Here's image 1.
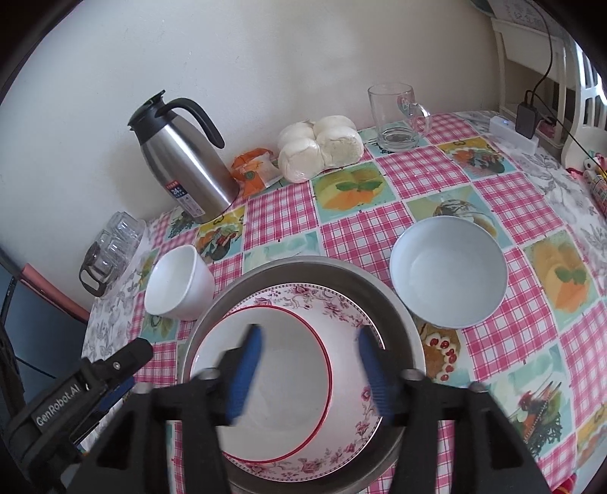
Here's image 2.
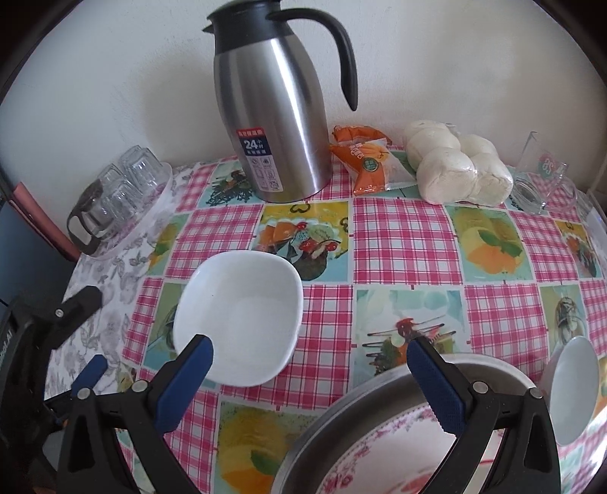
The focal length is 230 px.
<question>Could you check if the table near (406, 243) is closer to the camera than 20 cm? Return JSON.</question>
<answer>{"value": false}</answer>
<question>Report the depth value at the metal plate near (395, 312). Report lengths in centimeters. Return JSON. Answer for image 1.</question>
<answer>{"value_cm": 17.3}</answer>
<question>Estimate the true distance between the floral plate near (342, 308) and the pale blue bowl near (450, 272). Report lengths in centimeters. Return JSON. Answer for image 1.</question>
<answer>{"value_cm": 11.5}</answer>
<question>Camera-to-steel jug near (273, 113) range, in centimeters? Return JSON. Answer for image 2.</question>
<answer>{"value_cm": 20.4}</answer>
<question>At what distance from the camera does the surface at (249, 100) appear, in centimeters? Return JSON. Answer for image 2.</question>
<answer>{"value_cm": 19.1}</answer>
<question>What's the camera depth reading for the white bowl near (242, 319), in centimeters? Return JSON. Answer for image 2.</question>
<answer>{"value_cm": 23.2}</answer>
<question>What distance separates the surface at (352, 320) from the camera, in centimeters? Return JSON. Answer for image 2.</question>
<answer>{"value_cm": 21.5}</answer>
